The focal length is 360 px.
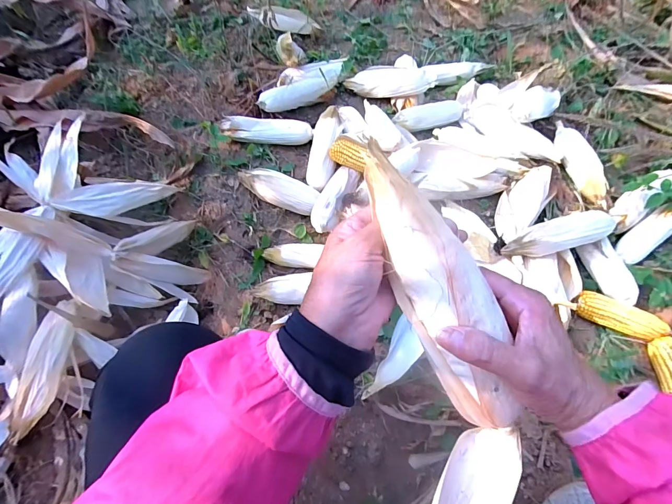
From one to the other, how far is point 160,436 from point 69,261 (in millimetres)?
533

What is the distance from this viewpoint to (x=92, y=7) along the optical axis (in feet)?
3.670

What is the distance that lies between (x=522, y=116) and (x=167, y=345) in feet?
2.753

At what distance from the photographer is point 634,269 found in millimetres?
678

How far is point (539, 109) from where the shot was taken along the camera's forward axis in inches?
30.77

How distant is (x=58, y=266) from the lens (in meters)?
0.600

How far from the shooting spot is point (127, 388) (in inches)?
11.25

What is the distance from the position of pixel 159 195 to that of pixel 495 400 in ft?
2.210

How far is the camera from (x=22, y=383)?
1.809 feet

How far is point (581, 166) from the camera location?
781 millimetres

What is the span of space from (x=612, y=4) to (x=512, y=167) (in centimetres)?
73.5

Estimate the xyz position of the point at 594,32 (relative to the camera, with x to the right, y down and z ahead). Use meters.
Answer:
(0.751, -0.639, 1.038)

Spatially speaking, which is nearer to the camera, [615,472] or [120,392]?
[615,472]

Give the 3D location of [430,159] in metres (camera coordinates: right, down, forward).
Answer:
(0.211, -0.207, 0.799)

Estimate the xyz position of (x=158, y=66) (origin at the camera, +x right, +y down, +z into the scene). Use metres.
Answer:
(-0.538, -0.564, 1.083)

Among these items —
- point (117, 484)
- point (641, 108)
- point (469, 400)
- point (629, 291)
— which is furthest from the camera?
point (641, 108)

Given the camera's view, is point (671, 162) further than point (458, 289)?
Yes

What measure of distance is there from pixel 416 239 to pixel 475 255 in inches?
19.92

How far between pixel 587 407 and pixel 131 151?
1.084m

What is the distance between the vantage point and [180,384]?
0.260 m

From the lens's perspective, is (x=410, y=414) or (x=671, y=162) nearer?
(x=410, y=414)

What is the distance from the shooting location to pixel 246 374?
0.222 meters

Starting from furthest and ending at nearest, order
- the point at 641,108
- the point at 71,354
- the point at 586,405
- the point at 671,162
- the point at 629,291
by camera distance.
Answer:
1. the point at 641,108
2. the point at 671,162
3. the point at 629,291
4. the point at 71,354
5. the point at 586,405
